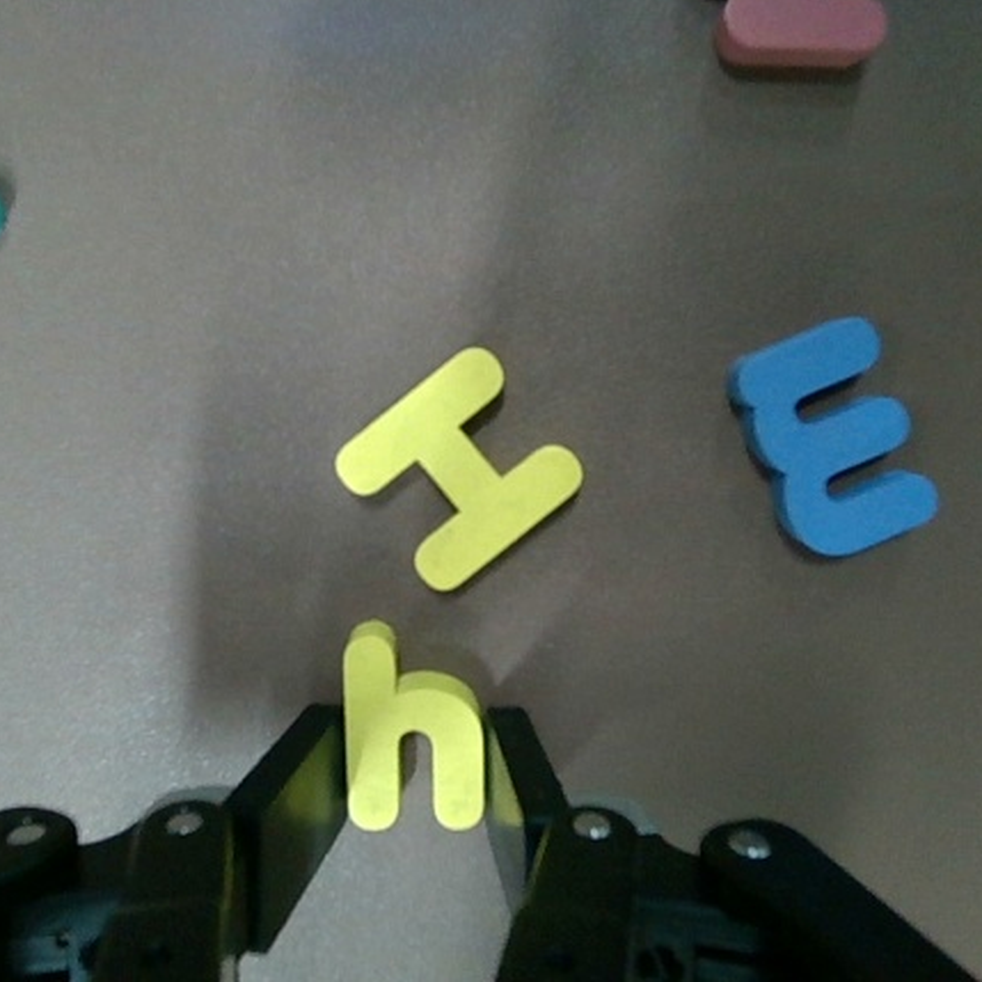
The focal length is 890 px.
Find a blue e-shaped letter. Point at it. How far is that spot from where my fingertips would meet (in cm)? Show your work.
Where the fingertips would meet: pixel (413, 778), depth: about 16.4 cm
Blue e-shaped letter: pixel (834, 438), depth: about 14.5 cm
Forward = object depth - fingertip depth = 14.5 - 16.4 = -1.9 cm
Right of the fingertips: about 7.0 cm
Down from the fingertips: about -6.3 cm
Straight-line distance = sqrt(forward^2 + right^2 + down^2) = sqrt((-1.9)^2 + 7.0^2 + (-6.3)^2) = 9.6 cm
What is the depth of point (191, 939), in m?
0.087
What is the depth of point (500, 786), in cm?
13.9
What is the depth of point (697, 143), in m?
0.148
